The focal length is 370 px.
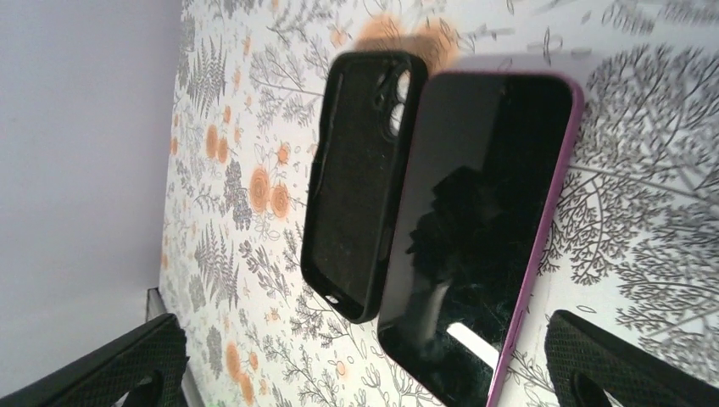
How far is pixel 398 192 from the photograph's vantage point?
190 mm

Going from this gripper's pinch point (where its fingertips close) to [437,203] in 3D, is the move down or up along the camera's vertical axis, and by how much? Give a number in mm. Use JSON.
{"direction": "up", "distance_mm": 35}

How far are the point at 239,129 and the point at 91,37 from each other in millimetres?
358

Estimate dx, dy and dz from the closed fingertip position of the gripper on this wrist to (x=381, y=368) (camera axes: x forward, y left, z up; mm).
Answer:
(115, -10, -60)

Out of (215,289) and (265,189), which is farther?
(215,289)

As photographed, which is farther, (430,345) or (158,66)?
(158,66)

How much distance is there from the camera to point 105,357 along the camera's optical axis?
7.0 cm

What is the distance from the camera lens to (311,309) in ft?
0.877

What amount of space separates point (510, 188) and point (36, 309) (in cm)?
79.9

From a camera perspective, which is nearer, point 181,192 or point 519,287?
point 519,287

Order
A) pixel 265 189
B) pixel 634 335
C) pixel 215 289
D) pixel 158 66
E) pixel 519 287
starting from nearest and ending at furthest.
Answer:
pixel 634 335 < pixel 519 287 < pixel 265 189 < pixel 215 289 < pixel 158 66

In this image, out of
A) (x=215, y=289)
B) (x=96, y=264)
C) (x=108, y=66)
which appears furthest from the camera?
(x=96, y=264)

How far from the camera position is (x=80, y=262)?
0.630 metres

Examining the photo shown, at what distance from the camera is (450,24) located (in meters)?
0.171

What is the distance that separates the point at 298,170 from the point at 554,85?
0.193 m

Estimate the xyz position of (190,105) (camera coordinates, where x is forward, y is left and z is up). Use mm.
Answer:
(505, 238, 141)

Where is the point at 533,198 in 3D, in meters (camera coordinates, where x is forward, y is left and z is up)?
(0.133, -0.063, 0.003)

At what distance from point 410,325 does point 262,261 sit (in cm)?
18.7

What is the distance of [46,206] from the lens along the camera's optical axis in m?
0.571

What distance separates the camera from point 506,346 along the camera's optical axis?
5.65 inches

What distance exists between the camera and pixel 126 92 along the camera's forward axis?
57.7 centimetres

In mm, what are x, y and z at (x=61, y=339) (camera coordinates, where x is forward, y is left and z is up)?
(660, 549, -243)

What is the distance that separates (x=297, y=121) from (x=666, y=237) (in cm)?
23.4

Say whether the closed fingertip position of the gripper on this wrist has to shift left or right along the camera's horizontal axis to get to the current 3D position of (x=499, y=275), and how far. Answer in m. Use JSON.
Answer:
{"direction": "right", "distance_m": 0.053}

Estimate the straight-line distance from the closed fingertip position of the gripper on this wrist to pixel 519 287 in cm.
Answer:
7.2

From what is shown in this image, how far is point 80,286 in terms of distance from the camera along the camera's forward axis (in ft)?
2.111

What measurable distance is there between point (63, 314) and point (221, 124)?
0.529m
